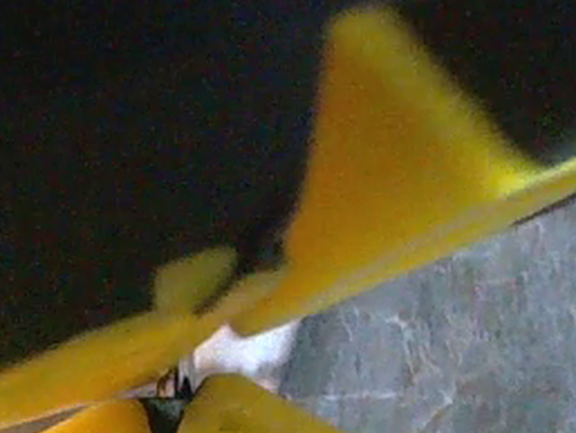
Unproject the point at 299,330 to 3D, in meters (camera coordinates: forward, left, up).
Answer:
(0.176, -0.002, -0.022)

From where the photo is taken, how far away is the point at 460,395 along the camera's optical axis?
16.1 cm

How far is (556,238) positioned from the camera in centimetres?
15.8

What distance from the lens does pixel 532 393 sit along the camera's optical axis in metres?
0.156

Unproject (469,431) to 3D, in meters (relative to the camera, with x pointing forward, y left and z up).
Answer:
(0.159, -0.030, -0.035)

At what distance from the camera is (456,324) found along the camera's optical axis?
16.3 centimetres

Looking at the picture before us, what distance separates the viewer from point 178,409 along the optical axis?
3.28 inches

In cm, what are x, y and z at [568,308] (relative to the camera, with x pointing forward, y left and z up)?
(15.6, -4.5, -1.4)

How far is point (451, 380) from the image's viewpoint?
0.531 ft

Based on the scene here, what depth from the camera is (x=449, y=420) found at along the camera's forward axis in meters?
0.161

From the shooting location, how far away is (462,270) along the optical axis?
6.47 inches

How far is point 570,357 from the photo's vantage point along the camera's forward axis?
15.4 cm
